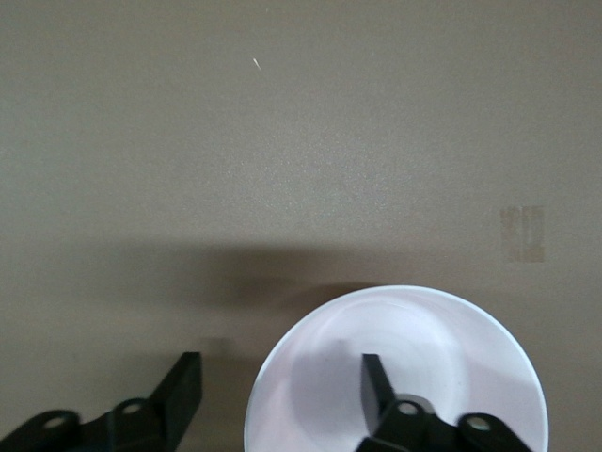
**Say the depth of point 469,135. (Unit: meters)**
about 0.177m

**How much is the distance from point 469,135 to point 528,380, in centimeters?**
about 11.3cm

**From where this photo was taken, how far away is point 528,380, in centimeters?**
about 14.9cm

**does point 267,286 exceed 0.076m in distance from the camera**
yes

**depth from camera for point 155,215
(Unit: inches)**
about 7.0in

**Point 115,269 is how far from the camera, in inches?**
about 7.0in

